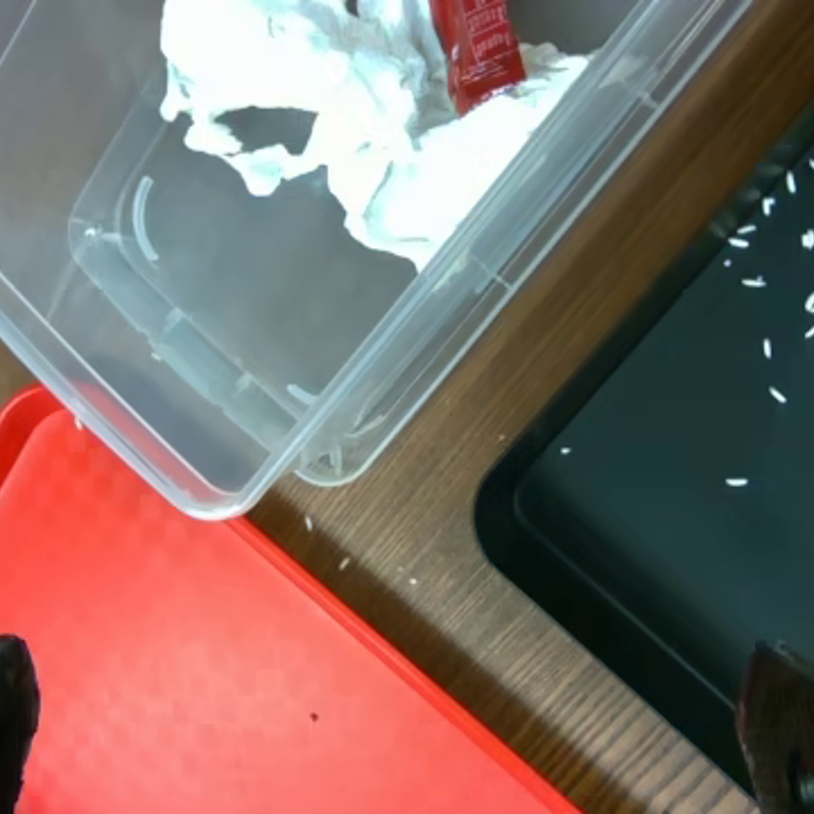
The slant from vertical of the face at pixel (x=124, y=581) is 89 deg.
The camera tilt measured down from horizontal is 73 deg.
